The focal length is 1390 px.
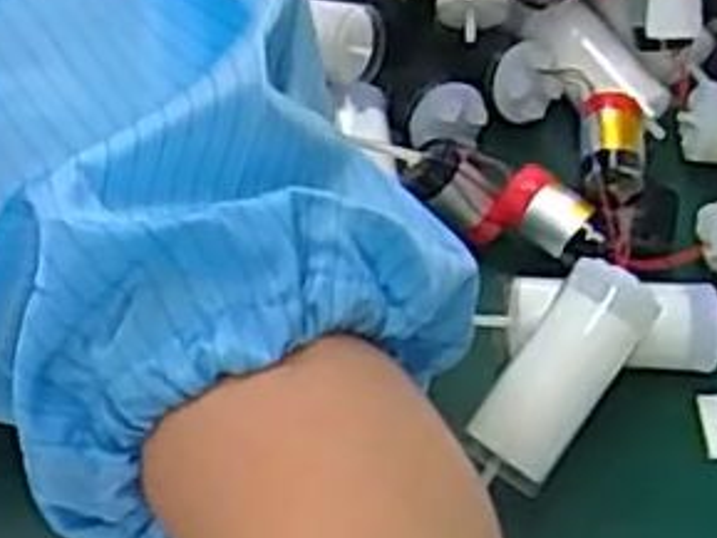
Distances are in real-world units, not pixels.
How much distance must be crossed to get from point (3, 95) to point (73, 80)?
1.4 centimetres

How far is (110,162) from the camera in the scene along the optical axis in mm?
238

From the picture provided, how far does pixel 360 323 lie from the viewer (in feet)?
0.855

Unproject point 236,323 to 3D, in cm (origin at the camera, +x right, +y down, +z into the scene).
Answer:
(-2.2, 1.0, 24.6)

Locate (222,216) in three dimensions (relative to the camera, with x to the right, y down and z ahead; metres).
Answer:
(-0.023, -0.009, 0.236)

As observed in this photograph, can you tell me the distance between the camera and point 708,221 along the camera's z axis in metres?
0.343

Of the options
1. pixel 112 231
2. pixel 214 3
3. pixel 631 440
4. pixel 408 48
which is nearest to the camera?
pixel 112 231

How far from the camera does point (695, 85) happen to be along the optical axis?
0.368 meters

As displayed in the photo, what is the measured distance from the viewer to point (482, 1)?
36.0 centimetres

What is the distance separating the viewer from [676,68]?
0.370 meters

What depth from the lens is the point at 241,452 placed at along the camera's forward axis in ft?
0.790

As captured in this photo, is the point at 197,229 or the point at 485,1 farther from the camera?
the point at 485,1

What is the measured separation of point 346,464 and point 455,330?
0.179ft

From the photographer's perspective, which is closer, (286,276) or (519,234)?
(286,276)

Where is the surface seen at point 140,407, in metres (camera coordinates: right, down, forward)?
(-0.038, 0.024, 0.246)

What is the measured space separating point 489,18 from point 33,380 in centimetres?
17.7

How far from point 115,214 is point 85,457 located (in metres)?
0.046

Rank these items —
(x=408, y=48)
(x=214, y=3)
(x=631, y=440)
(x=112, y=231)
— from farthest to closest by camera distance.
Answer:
(x=408, y=48)
(x=631, y=440)
(x=214, y=3)
(x=112, y=231)

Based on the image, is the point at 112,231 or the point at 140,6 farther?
the point at 140,6

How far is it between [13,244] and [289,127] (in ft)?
0.199

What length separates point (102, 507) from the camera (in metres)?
0.264

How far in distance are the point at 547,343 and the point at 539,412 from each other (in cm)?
1.5

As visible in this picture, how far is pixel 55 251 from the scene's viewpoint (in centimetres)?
22.8
